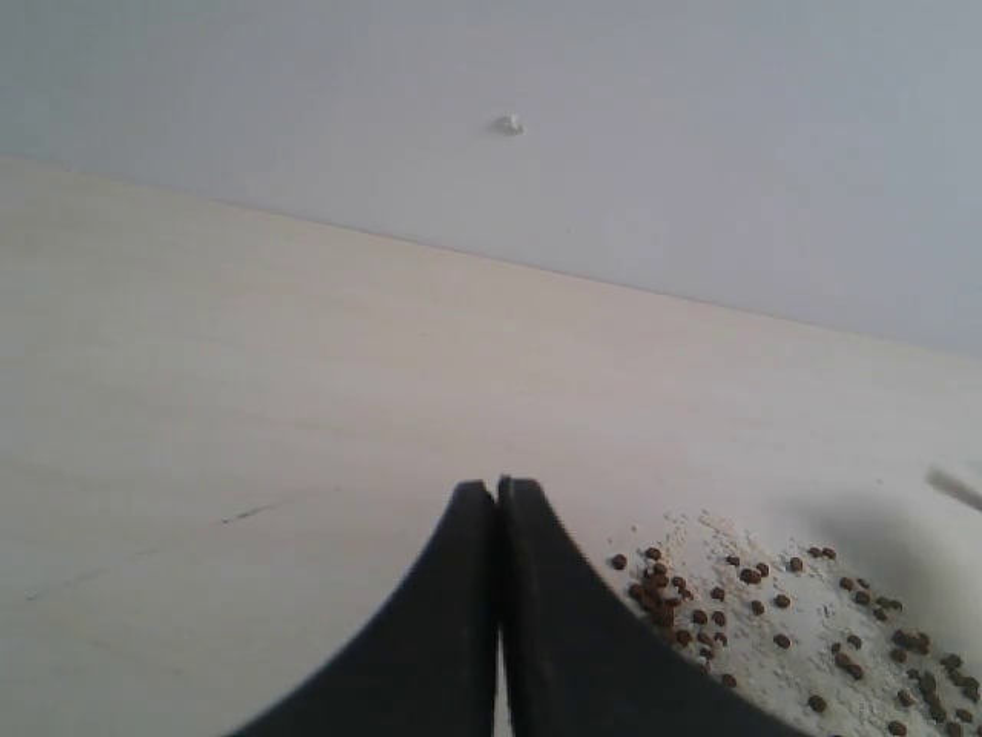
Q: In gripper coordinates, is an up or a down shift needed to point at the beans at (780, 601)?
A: Down.
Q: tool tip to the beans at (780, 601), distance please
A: About 35.9 cm.
